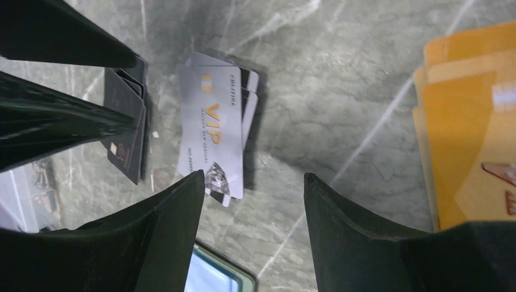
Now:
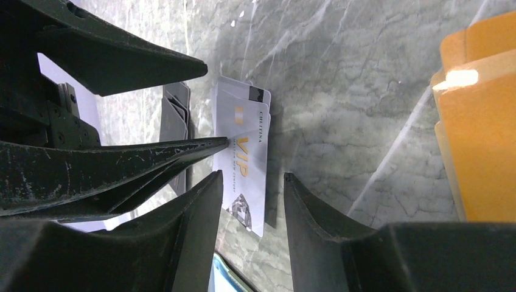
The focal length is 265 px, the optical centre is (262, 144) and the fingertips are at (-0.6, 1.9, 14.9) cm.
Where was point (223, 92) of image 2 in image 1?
[194, 66]
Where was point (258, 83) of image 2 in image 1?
[241, 62]
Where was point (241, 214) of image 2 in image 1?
[216, 183]
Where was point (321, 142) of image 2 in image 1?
[308, 122]
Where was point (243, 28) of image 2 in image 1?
[224, 3]
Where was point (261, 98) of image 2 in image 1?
[247, 78]
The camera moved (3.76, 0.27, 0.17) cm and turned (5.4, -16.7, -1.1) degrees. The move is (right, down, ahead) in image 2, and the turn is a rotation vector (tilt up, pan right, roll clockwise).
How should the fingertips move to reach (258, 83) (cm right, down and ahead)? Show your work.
Match in image 1: (241, 62)
Lens distortion: small
With the camera's turn undone = (241, 62) rotated by (-5.4, 16.7, 1.1) degrees = (320, 88)
Parallax in x = 320 - 258 = 62 px
Pixels from centre = 320 - 262 = 58 px
Depth = (focal length * move right - pixels from centre * move ahead) / parallax = (265 * 3.76 - 58 * 0.17) / 62 = (996.4 - 9.86) / 62 = 986.54 / 62 = 15.9 cm
Right of the camera = (x - centre x) * depth / focal length = (258 - 262) * 15.9 / 265 = -0.2 cm
Down from the camera = (y - centre y) * depth / focal length = (83 - 144) * 15.9 / 265 = -3.7 cm
Offset = (right, down, depth) - fingertips = (-0.2, -3.7, 15.9) - (-0.6, 1.9, 14.9) = (0.4, -5.6, 1.0) cm
Would the fingertips close on that exact spot? no
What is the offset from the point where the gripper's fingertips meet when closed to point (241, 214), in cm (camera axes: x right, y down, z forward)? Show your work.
Match in image 1: (216, 183)
Lens distortion: small
With the camera's turn undone = (216, 183) rotated by (-5.4, 16.7, 1.1) degrees = (293, 209)
Parallax in x = 293 - 241 = 52 px
Pixels from centre = 293 - 262 = 31 px
Depth = (focal length * move right - pixels from centre * move ahead) / parallax = (265 * 3.76 - 31 * 0.17) / 52 = (996.4 - 5.27) / 52 = 991.13 / 52 = 19.1 cm
Right of the camera = (x - centre x) * depth / focal length = (241 - 262) * 19.1 / 265 = -1.5 cm
Down from the camera = (y - centre y) * depth / focal length = (214 - 144) * 19.1 / 265 = 5.0 cm
Offset = (right, down, depth) - fingertips = (-1.5, 5.0, 19.1) - (-0.6, 1.9, 14.9) = (-0.9, 3.1, 4.2) cm
Would the fingertips close on that exact spot? no
